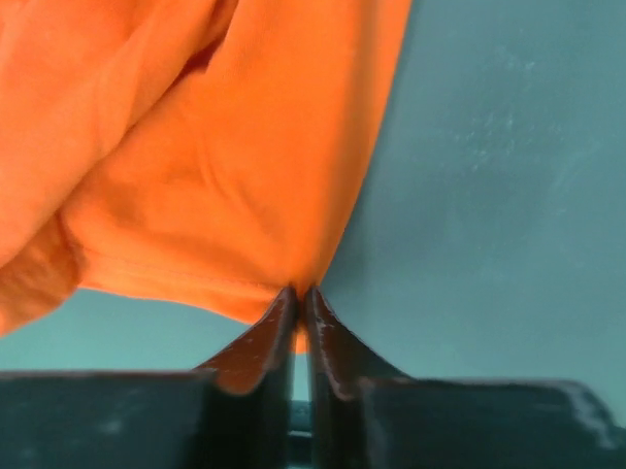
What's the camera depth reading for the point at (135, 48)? 10.7 centimeters
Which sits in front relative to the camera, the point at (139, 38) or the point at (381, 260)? the point at (139, 38)
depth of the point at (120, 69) 10.8 centimeters
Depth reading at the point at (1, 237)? 11.9 centimeters
